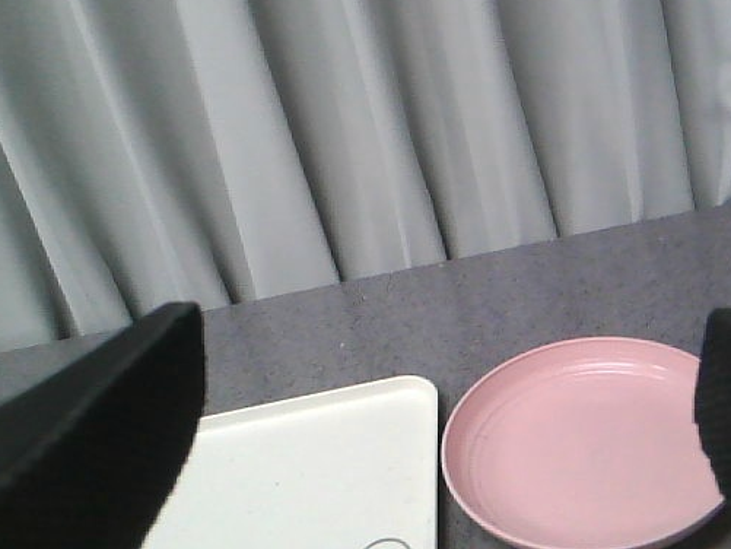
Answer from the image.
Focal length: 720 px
Left/right offset of the pink plate near <572, 448> with respect to the end effector?

right: 81 mm

Where does the pink plate near <572, 448> lie vertically with respect to the gripper's line of approach, according to the wrist camera?

down: 279 mm

How far forward until the jaws are level with the pink plate near <572, 448>?

around 293 mm

